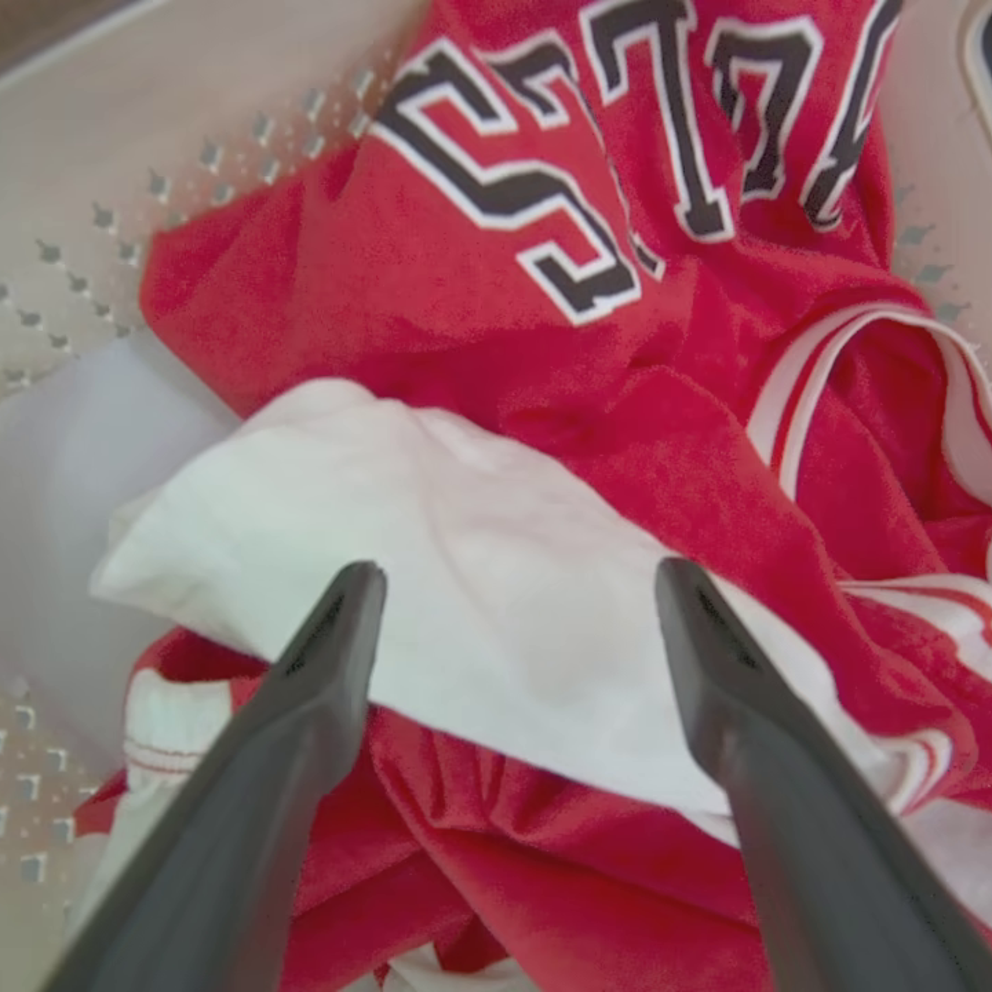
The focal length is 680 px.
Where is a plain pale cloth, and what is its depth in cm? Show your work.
Location: (36, 509)
Opposite edges: (18, 679), (139, 333)
Size in the image = √((139 − 18)² + (679 − 333)²) = 367 px
Real size ≈ 9.6 cm
Depth = focal length × real size / size in the image = 680 × 9.6 / 367 = 17.8 cm
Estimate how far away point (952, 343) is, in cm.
17.7
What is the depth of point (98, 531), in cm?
17.4
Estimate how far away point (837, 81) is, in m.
0.150
